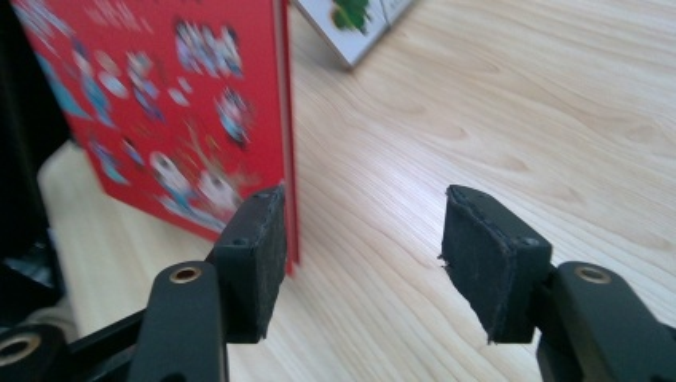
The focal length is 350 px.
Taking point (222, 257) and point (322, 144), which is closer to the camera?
point (222, 257)

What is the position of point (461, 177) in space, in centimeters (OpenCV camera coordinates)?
(8.9, -0.9, 24.9)

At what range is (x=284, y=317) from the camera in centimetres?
25.0

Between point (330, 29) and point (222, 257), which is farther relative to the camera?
point (330, 29)

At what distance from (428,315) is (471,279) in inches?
5.71

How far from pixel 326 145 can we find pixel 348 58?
8.7 cm

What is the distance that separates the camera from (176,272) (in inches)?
2.71

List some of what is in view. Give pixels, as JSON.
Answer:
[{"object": "red book", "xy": [161, 120]}]

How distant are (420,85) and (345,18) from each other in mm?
93

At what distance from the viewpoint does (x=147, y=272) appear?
1.046ft

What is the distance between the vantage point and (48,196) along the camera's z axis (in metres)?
0.440

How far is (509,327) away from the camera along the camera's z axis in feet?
0.242

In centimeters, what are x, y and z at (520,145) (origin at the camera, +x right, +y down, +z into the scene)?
(12.9, -3.2, 24.3)

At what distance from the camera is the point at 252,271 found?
7.2 cm

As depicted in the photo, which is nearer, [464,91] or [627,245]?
[627,245]

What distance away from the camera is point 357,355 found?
0.221 meters

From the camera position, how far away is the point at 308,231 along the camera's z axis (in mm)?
275

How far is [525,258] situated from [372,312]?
175 millimetres
